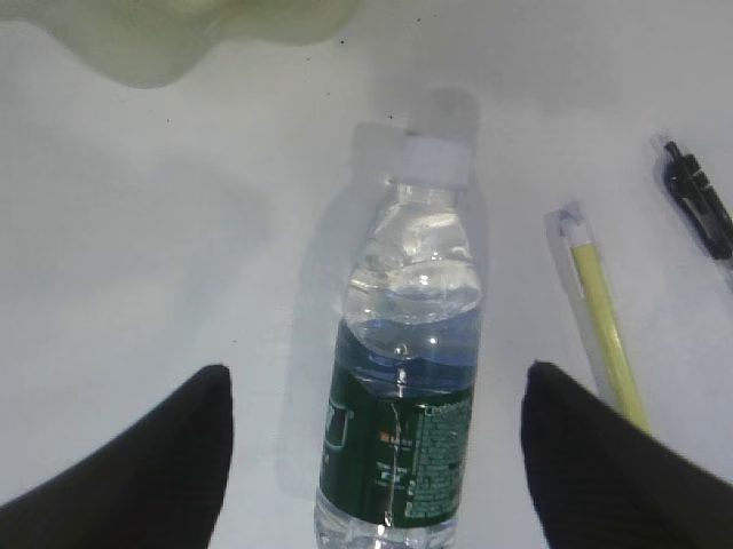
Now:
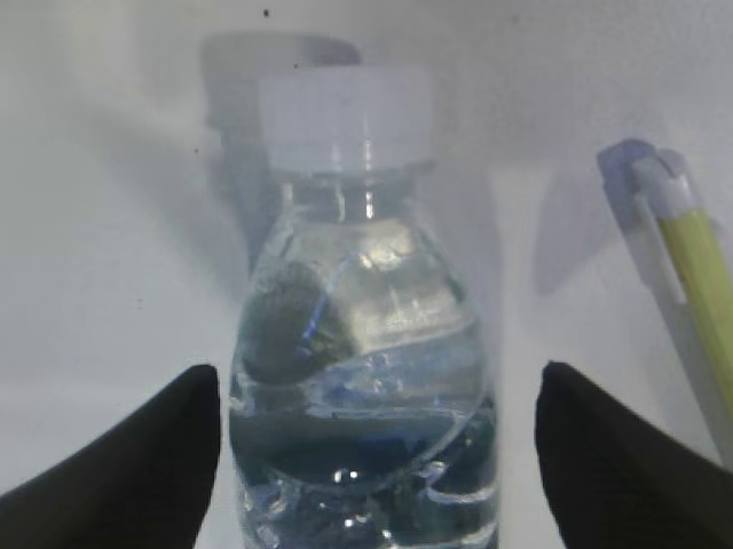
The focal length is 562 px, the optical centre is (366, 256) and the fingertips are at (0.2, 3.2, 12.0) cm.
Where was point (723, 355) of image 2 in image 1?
[599, 327]
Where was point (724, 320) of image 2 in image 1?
[601, 307]
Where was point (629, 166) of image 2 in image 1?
[558, 222]
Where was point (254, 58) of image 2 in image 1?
[379, 137]
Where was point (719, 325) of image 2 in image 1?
[599, 310]
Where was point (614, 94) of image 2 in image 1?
[554, 185]
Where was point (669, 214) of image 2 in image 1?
[576, 245]
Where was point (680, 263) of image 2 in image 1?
[581, 273]
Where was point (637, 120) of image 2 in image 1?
[564, 199]
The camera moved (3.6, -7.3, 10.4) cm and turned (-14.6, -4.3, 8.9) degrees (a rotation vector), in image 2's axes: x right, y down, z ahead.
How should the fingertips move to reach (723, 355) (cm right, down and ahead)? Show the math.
In image 1: (599, 327)
Lens distortion: small
Without the rotation = (599, 327) rotated by (14.6, 4.3, -8.9) degrees = (650, 141)
Disparity in y = 141 − 355 = -214 px
Pixels from centre = 141 − 256 = -115 px
Depth = (focal length × move down − pixels from centre × move ahead) ÷ disparity = (562 × (-7.3) − (-115) × 10.4) ÷ (-214) = (-4102.6 − (-1196)) ÷ (-214) = -2906.6 ÷ (-214) = 13.6 cm
Right of the camera = (x − centre x) × depth ÷ focal length = (723 − 366) × 13.6 ÷ 562 = 8.6 cm
Down from the camera = (y − centre y) × depth ÷ focal length = (355 − 256) × 13.6 ÷ 562 = 2.4 cm
Offset = (right, down, depth) − fingertips = (8.6, 2.4, 13.6) − (0.2, 3.2, 12.0) = (8.4, -0.8, 1.6) cm
Between the fingers? no
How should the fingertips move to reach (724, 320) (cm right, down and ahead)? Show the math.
In image 1: (601, 307)
Lens distortion: small
Without the rotation = (601, 307) rotated by (14.6, 4.3, -8.9) degrees = (651, 120)
Disparity in y = 120 − 320 = -200 px
Pixels from centre = 120 − 256 = -136 px
Depth = (focal length × move down − pixels from centre × move ahead) ÷ disparity = (562 × (-7.3) − (-136) × 10.4) ÷ (-200) = (-4102.6 − (-1414.4)) ÷ (-200) = -2688.2 ÷ (-200) = 13.4 cm
Right of the camera = (x − centre x) × depth ÷ focal length = (724 − 366) × 13.4 ÷ 562 = 8.5 cm
Down from the camera = (y − centre y) × depth ÷ focal length = (320 − 256) × 13.4 ÷ 562 = 1.5 cm
Offset = (right, down, depth) − fingertips = (8.5, 1.5, 13.4) − (0.2, 3.2, 12.0) = (8.3, -1.7, 1.4) cm
Between the fingers? no
